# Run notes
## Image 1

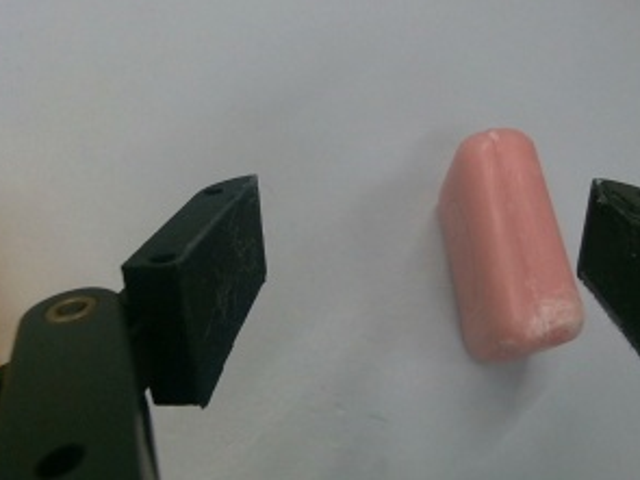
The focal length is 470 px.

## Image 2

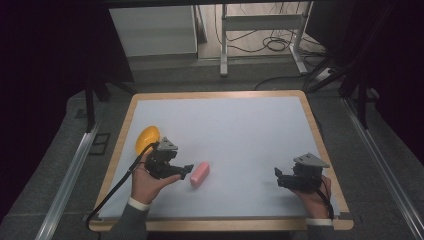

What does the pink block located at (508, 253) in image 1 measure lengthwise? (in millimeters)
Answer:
76 mm
